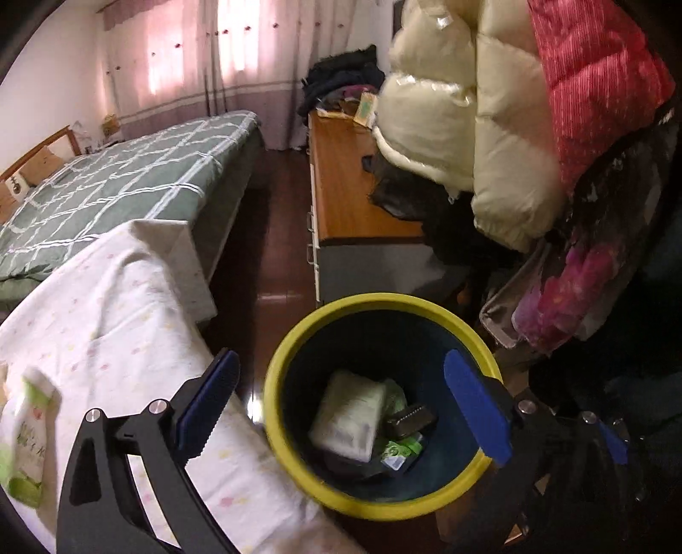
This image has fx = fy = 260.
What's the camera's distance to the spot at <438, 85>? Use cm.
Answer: 20.4
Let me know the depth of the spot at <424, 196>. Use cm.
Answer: 57.1
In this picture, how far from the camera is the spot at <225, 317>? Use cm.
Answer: 119.2
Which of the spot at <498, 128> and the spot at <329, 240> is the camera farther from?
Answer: spot at <329, 240>
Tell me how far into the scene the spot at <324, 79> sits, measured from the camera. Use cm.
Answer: 175.1
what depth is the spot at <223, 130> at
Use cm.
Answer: 124.1
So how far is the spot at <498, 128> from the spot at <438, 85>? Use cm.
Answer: 8.3
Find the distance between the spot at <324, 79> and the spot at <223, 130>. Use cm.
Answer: 112.6
